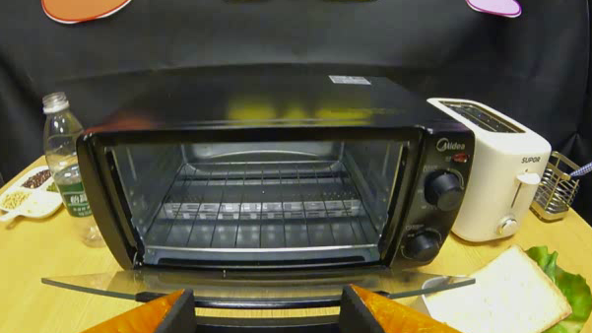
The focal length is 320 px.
- Depth estimate for point (477, 168), please. Measure in cm.
- In camera coordinates, point (477, 168) has a depth of 31.9 cm.
- Measure the straight-line distance from point (477, 168) to point (137, 265). Measure in cm.
- As the crow flies, point (477, 168) to point (137, 265) is 39.1 cm.
- i need the depth for point (137, 265)
Measure in cm.
- Relative to the camera, point (137, 265) sits at a depth of 28.4 cm.
- distance point (485, 112) and point (514, 85)
Measure in cm.
- Taking depth into account, point (485, 112) and point (514, 85) are 39.4 cm apart.
- I need to know: is point (514, 85) nearer the camera than point (104, 254) is? Write 1 for yes and 0 for no.
- 0
